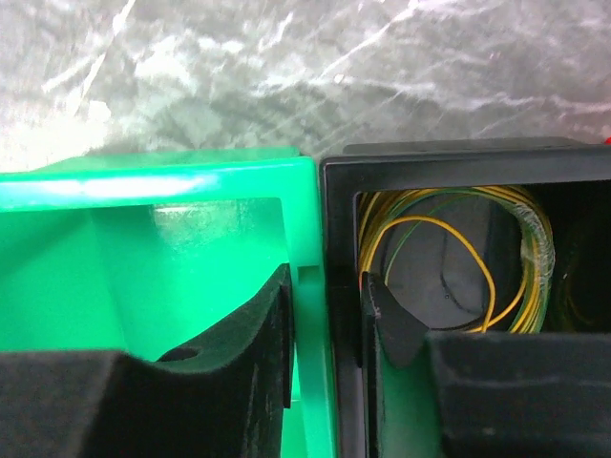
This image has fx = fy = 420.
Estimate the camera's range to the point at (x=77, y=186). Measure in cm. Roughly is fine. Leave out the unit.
12

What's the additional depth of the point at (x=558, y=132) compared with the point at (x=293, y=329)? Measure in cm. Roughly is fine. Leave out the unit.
6

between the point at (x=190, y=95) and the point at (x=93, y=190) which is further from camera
point at (x=190, y=95)

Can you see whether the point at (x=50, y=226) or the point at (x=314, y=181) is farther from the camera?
point at (x=50, y=226)

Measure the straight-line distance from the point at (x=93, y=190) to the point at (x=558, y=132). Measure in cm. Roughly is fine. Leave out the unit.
19

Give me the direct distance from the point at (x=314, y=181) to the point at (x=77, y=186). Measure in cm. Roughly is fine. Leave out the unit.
7

